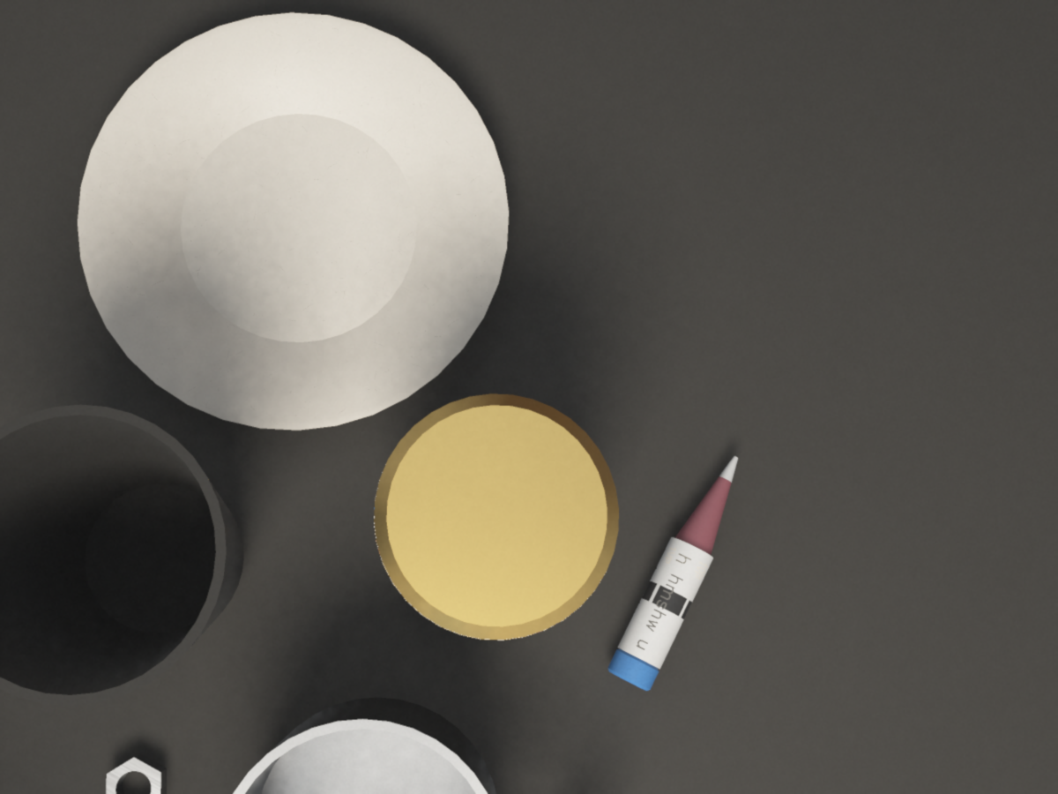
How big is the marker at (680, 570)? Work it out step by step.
Physical span ≈ 9.3 cm
Edge pixels: (628, 680), (735, 457)
Span in pixels = √((735 − 628)² + (680 − 457)²) = 247 px
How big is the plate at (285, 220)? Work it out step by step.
Physical span ≈ 15.9 cm
Edge pixels: (79, 209), (507, 233)
Span in pixels = √((507 − 79)² + (233 − 209)²) = 429 px
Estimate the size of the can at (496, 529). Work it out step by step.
Physical span ≈ 7.3 cm
Edge pixels: (496, 394), (496, 639)
Span in pixels = 639 − 394 = 245 px
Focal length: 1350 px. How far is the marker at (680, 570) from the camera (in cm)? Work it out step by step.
Depth = focal length × physical span ÷ span in pixels = 1350 × 9.3 ÷ 247 = 50.8 cm
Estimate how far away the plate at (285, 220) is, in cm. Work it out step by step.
Depth = focal length × physical span ÷ span in pixels = 1350 × 15.9 ÷ 429 = 50.0 cm
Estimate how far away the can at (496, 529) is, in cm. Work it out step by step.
Depth = focal length × physical span ÷ span in pixels = 1350 × 7.3 ÷ 245 = 40.2 cm
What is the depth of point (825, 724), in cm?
51.0
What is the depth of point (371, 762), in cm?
49.6
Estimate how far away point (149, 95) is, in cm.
51.2
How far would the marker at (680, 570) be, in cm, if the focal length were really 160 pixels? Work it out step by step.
Depth = focal length × physical span ÷ span in pixels = 160 × 9.3 ÷ 247 = 6.0 cm
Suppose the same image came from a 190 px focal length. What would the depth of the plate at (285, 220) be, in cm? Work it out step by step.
Depth = focal length × physical span ÷ span in pixels = 190 × 15.9 ÷ 429 = 7.0 cm
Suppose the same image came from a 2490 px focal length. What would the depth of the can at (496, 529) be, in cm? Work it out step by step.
Depth = focal length × physical span ÷ span in pixels = 2490 × 7.3 ÷ 245 = 74.2 cm
